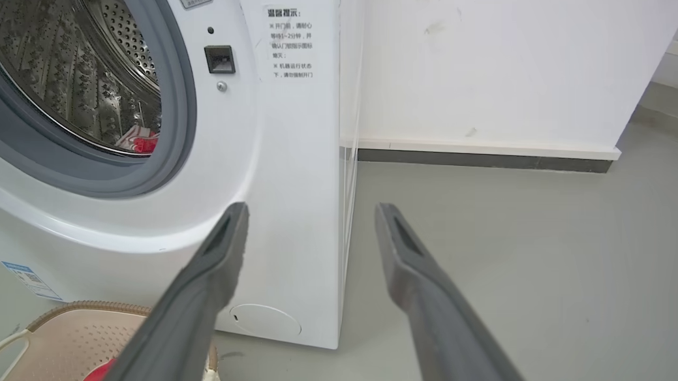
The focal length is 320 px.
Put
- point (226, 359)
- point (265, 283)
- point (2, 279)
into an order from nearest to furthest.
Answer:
1. point (265, 283)
2. point (226, 359)
3. point (2, 279)

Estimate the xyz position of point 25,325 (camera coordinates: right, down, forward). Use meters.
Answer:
(-0.609, 0.264, 0.542)

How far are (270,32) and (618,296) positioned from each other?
0.766 metres

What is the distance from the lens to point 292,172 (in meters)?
0.295

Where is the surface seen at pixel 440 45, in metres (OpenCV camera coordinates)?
(0.232, -0.335, 0.763)

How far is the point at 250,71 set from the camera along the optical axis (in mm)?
253

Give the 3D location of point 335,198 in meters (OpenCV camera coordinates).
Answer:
(-0.005, 0.007, 0.311)

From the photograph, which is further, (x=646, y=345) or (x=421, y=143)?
(x=421, y=143)

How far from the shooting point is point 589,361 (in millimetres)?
535

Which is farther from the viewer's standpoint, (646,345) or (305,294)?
(646,345)

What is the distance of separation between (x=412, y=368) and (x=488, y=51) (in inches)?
26.96

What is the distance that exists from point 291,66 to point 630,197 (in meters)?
0.980

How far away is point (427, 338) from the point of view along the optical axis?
7.3 cm

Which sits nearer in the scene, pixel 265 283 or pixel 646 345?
pixel 265 283

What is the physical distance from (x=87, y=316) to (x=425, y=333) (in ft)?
1.842

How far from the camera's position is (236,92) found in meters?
0.269

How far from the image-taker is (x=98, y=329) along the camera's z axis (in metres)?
0.453

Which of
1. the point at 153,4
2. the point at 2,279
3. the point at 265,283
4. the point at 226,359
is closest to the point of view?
the point at 153,4

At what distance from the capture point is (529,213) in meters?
0.808

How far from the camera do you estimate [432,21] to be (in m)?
0.733

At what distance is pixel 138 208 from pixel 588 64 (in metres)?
0.945

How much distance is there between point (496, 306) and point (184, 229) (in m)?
0.558

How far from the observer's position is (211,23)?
23.7 cm
